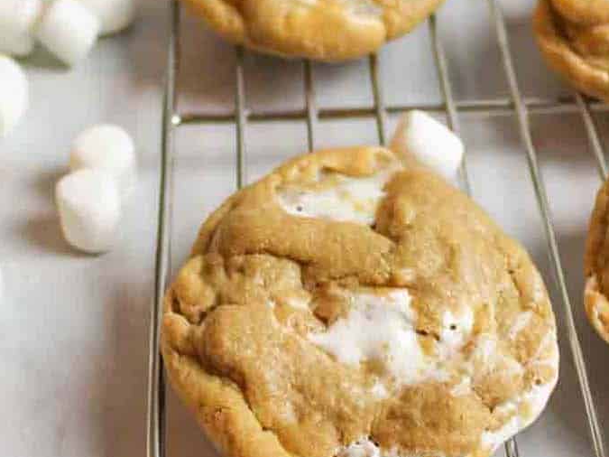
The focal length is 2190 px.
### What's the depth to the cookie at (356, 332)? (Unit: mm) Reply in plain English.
Approximately 397 millimeters.

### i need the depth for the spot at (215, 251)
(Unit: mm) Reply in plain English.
410 millimeters from the camera.

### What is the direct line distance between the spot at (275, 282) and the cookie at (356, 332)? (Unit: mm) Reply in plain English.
Approximately 18 millimeters.

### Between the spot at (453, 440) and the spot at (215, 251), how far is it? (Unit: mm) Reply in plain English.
They're about 60 millimeters apart.

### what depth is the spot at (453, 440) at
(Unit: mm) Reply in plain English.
Around 383 millimeters.

